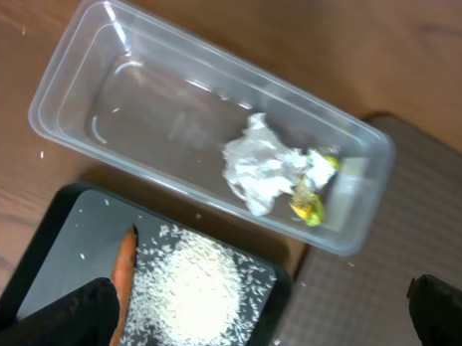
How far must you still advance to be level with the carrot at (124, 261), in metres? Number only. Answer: 0.202
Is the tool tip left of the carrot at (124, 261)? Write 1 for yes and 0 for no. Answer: 0
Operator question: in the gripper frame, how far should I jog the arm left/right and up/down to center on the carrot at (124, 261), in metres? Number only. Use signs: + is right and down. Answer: [-0.147, 0.161]
